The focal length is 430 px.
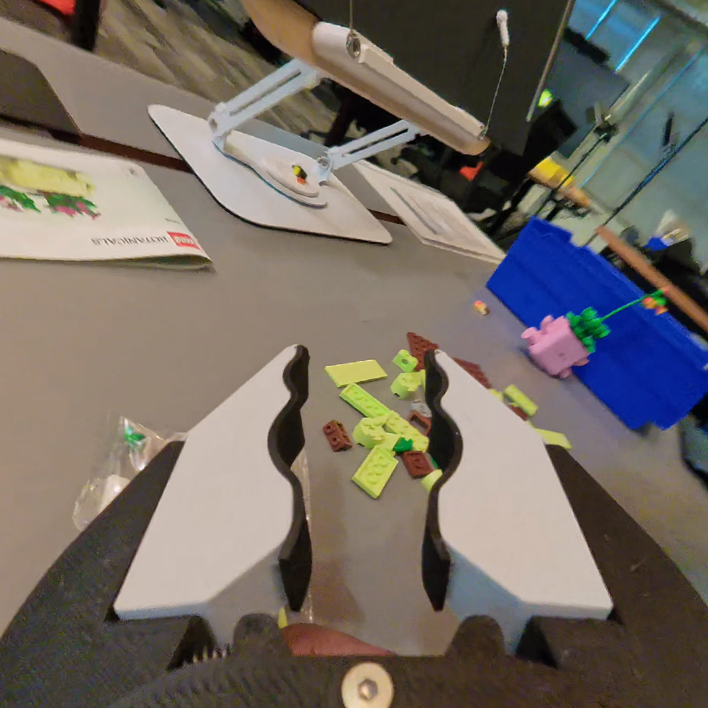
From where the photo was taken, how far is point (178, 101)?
0.47 meters

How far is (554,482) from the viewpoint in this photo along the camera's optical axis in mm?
80

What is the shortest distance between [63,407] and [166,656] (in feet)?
0.49

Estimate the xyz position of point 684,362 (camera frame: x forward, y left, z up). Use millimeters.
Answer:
(454, -360, -13)

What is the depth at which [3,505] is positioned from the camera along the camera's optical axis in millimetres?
138

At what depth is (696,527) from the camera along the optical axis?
40.0 centimetres

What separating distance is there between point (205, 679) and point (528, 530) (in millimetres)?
53

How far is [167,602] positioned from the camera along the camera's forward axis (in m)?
0.06

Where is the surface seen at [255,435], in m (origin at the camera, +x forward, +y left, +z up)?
(0.095, 0.022, -0.019)

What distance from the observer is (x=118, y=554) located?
0.07 meters

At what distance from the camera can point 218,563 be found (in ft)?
0.22

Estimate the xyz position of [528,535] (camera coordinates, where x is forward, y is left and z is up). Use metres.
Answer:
(0.069, -0.030, -0.031)

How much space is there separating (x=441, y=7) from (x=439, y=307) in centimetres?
23.7

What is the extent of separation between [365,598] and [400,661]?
0.14 m

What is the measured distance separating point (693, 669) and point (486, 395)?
0.218 feet

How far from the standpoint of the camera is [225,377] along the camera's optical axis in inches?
8.96

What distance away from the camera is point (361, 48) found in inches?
11.35
